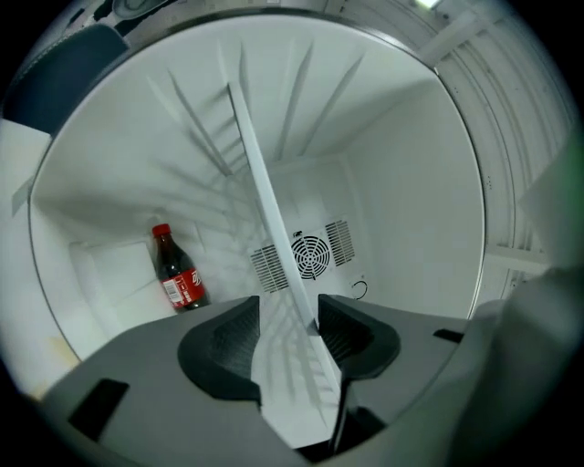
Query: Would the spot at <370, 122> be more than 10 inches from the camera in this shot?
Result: nope
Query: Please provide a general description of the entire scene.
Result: A gripper with dark fingertips reaches into a white, fridge-like compartment that has a round vent grille at the back. A white panel or shelf extends diagonally between the fingers, and a red-capped cola bottle lies to the left.
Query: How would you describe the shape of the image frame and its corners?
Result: Wide-angle fisheye view with darkened corners.
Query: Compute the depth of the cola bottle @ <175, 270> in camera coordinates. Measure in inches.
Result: approx. 6.5 inches
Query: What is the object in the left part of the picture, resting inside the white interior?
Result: It is a bottle of dark liquid with a red cap and a red label.
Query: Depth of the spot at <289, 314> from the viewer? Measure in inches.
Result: approx. 9.9 inches
